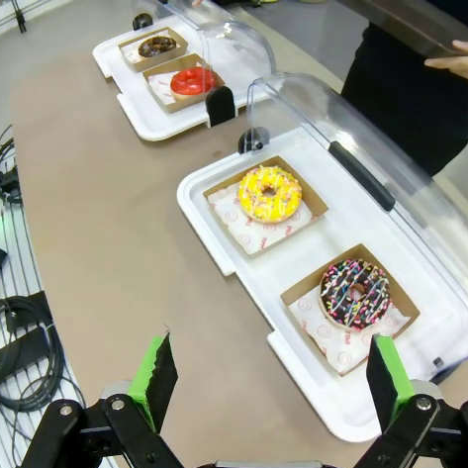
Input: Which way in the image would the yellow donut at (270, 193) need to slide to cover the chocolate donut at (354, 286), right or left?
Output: right
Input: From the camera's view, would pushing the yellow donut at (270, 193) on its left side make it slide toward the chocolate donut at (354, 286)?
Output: yes
